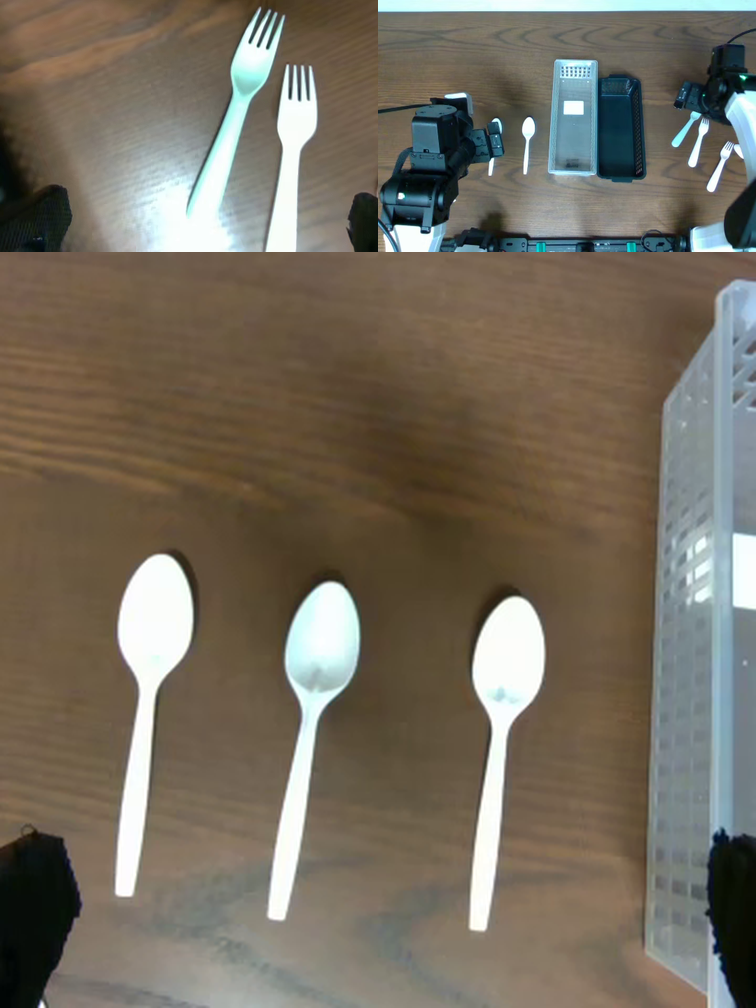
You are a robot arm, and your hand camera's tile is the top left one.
How much further along its pointing direction must the tool tip go to reach the level of the white fork at [289, 160]? Use inches. Format: JSON
=> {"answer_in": 4.1}
Measure the sideways offset of the pale green fork at [236, 114] from the jaws. Use inches. Format: JSON Positive means right.
=> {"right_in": 0.8}
Looking at the image, is the white fork at [289, 160] situated on the gripper's left or right? Format: JSON
=> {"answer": "right"}
How far does the arm still need to advance before the fingertips are even with the pale green fork at [236, 114]? Use inches. Format: JSON
=> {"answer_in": 4.4}
